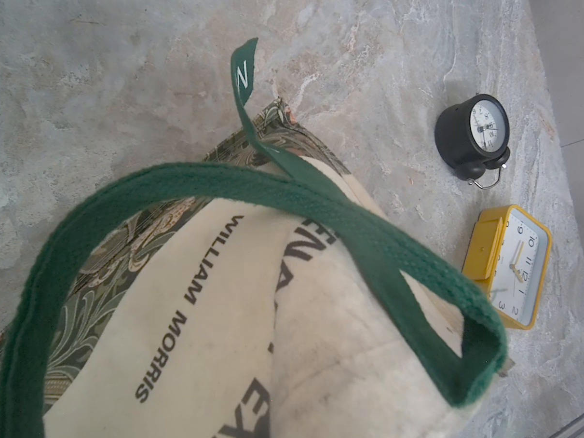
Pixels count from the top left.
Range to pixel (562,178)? 57.8 centimeters
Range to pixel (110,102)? 30.7 centimeters
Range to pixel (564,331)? 53.8 centimeters
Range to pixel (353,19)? 43.2 centimeters
